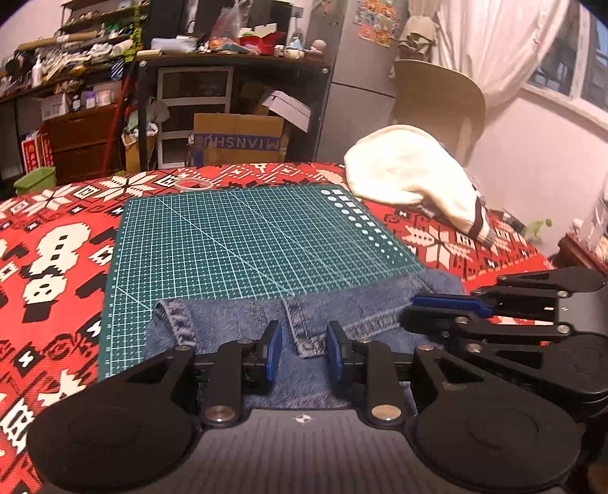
What is the distance between the spot at 184,81 and the spot at 262,369, measured point to point? (in inches)
69.4 inches

Is the spot at 184,81 more than 25 inches from where the picture was taken? Reply YES or NO.
YES

What is the Euclidean distance between the spot at 456,153 and the spot at 210,66? (in inches)
56.6 inches

For this image, is the camera closer to the spot at 262,369 or not, when compared with the spot at 503,97? Reply YES or NO.
YES

Check whether the distance from the camera to the spot at 369,317 is below 3.1 inches. Reply YES or NO.
NO

Give the depth of the spot at 247,168 relative to the camera. (in inches)
16.5 inches

